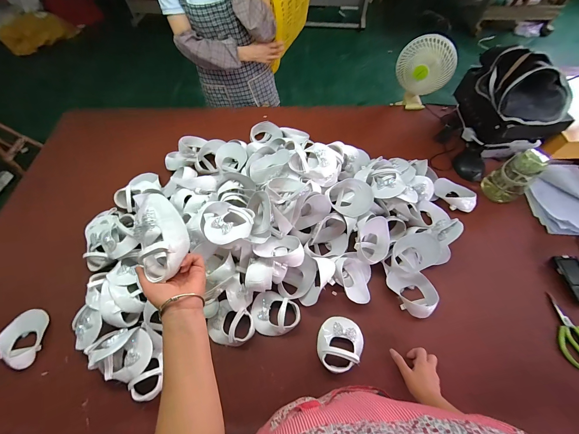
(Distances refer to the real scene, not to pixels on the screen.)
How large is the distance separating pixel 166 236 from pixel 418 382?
0.631 m

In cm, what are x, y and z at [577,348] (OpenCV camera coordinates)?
(77.6, 35.4, 67.6)

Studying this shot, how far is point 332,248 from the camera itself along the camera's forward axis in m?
0.796

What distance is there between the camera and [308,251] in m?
0.762

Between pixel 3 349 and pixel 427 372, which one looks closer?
pixel 427 372

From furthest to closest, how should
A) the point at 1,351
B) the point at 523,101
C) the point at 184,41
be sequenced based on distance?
the point at 184,41 > the point at 523,101 > the point at 1,351

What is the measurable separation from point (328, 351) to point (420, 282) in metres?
0.336

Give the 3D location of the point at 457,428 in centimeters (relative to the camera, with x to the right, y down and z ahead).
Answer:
(16.0, 20.1, 23.8)

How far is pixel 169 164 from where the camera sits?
95.7 cm

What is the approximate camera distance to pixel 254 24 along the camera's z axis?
2.953 ft

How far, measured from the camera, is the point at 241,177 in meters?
0.789

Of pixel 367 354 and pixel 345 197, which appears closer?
pixel 367 354

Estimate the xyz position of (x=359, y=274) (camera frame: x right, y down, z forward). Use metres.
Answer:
(0.212, 0.175, 0.762)

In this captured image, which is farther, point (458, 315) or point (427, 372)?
point (458, 315)

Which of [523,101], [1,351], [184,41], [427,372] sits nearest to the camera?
[427,372]

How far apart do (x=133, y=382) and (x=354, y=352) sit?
559mm

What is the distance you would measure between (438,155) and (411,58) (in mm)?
388

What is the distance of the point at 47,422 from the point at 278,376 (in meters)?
0.593

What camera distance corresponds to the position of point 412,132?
1.122 metres

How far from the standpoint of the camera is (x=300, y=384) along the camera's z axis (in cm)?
66.6

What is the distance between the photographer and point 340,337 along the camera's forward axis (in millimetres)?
674

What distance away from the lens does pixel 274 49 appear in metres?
1.019

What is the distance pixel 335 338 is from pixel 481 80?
3.245 ft
